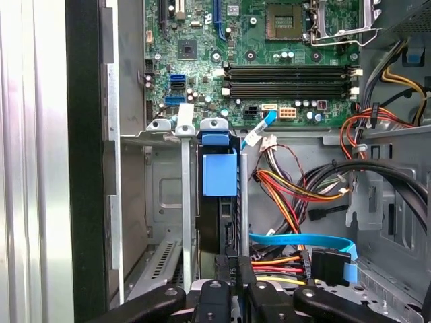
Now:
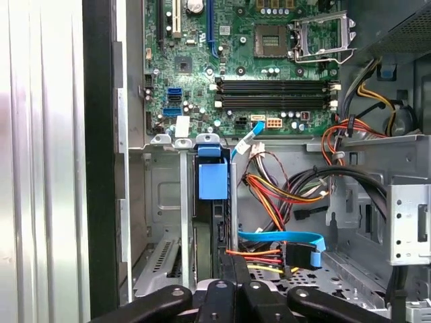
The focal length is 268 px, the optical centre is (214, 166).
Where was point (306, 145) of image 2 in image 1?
[322, 137]
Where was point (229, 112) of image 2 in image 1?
[237, 101]
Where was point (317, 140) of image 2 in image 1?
[335, 133]
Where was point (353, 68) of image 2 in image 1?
[375, 52]
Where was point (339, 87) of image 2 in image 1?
[360, 73]
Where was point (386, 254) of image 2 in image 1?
[424, 261]
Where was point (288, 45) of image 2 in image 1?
[303, 26]
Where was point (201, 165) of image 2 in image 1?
[205, 156]
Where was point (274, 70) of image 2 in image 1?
[287, 55]
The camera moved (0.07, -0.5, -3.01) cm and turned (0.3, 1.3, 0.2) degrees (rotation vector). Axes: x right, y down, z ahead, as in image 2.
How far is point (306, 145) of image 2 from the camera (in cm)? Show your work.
Same point in image 1: (322, 137)
Lens distortion: small
Without the rotation = (322, 137) rotated by (-0.3, -1.3, -0.2) degrees = (315, 138)
Shift in x = 315 − 306 = 9 px, too small to triangulate
Depth by eye ≈ 34.9 cm
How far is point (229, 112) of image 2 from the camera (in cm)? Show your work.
Same point in image 1: (237, 101)
Lens distortion: small
Without the rotation = (237, 101) rotated by (-0.3, -1.3, -0.2) degrees = (231, 103)
Shift in y = 103 − 112 = -9 px, too small to triangulate
Depth by eye ≈ 32.3 cm
